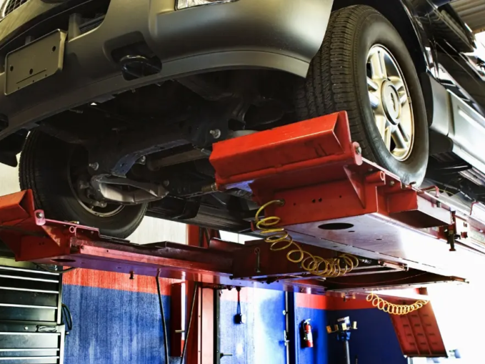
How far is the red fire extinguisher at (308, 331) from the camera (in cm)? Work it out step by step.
Edges: (306, 319), (308, 347)
True size ≈ 37.9 cm
Size in the image = √((308 - 306)² + (347 - 319)²) = 28 px
Focal length ≈ 560 px
Distance from the camera = focal length · true size / size in the image = 560 · 37.9 / 28 = 758.0 cm
